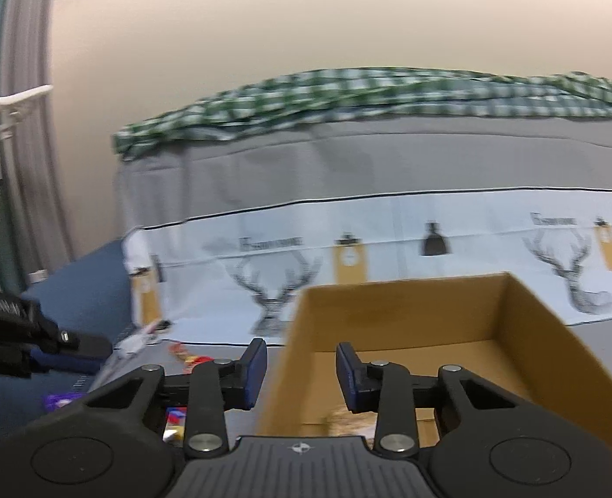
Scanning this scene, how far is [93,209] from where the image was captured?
2.958 feet

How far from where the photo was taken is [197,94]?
0.793 m

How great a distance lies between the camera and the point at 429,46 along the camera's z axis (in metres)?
0.707

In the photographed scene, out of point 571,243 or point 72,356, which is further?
point 571,243

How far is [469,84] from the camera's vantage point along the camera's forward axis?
0.593 m

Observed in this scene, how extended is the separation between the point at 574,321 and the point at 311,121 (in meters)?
0.645

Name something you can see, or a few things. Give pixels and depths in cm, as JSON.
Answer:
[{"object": "green checked cloth", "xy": [349, 97], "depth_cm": 61.8}, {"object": "deer-print sheet", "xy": [392, 250], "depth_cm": 60.9}, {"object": "box", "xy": [414, 324], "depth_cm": 40.9}]

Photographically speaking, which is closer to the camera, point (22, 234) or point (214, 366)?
point (214, 366)

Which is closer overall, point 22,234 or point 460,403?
point 460,403

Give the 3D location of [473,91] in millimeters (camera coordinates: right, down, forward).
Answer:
(367, -352, 589)

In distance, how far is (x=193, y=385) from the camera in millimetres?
77

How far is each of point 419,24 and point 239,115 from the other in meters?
0.555

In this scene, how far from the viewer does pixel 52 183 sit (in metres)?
0.817

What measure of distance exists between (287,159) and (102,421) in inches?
24.79

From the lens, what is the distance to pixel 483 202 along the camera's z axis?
58.7 cm

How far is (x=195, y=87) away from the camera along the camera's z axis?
2.582 ft

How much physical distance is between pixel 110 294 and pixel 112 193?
522 millimetres

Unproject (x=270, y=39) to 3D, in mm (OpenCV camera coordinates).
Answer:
(-93, -564, 740)
